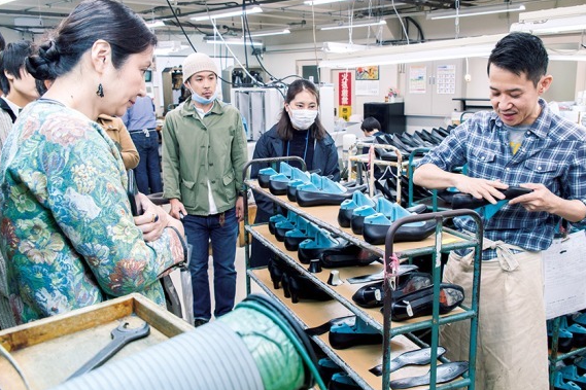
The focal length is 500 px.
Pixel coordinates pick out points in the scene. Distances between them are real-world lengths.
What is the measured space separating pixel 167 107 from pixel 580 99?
6769mm

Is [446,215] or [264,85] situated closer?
[446,215]

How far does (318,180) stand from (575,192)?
118cm

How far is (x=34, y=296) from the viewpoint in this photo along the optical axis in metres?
1.13

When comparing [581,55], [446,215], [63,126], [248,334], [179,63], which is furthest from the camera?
[179,63]

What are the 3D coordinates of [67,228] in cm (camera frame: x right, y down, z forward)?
(-47, 7, 106)

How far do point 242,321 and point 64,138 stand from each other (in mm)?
633

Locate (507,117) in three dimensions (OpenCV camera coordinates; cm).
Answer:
(83, -30, 188)

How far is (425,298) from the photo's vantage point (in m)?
1.82

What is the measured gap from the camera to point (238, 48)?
1513 cm

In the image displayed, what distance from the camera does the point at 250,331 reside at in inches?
25.3

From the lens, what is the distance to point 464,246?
1.75 meters

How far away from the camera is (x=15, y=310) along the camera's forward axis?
1.23 meters

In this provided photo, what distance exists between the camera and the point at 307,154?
3496mm

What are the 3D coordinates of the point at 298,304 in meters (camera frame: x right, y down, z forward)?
(0.03, 0.58, 2.65)

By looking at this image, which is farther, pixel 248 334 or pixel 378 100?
pixel 378 100

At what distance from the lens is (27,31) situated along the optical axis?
12804 mm

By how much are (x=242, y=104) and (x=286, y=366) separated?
5.37 m

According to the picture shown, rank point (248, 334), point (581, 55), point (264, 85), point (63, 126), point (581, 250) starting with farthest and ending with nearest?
1. point (264, 85)
2. point (581, 55)
3. point (581, 250)
4. point (63, 126)
5. point (248, 334)

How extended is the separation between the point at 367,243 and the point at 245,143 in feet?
5.91

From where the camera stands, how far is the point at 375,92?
11.7 meters

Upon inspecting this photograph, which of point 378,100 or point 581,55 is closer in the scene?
point 581,55

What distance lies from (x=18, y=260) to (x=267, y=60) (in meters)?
15.1
